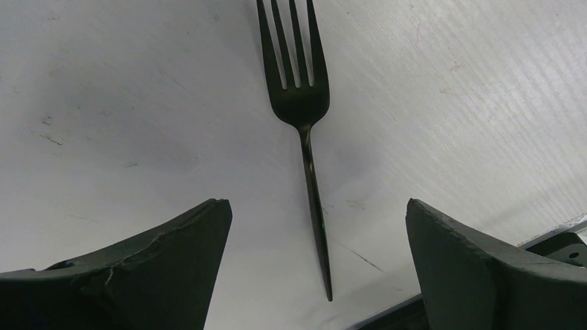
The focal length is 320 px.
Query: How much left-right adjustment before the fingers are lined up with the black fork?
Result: left by 0.3 inches
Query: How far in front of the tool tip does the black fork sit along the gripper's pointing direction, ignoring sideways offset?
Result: roughly 1.3 inches
